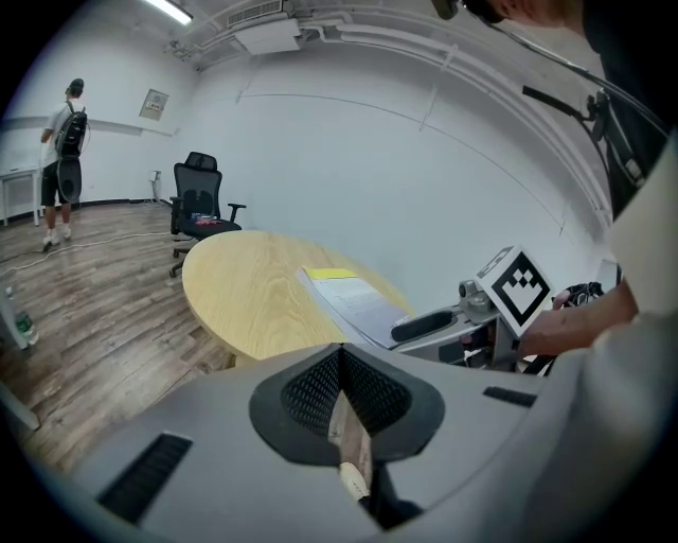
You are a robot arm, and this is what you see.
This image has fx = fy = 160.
3D distance between point (267, 286) and point (463, 334): 12 inches.
which farther point (257, 223) vs point (453, 255): Point (257, 223).
farther of point (279, 266) and point (291, 290): Point (279, 266).
further back: point (366, 302) or point (267, 286): Point (366, 302).
spatial distance point (453, 255) to point (291, 290): 74 inches.
distance point (279, 266) to point (257, 223): 74 inches.
distance camera to point (463, 334): 5 inches.
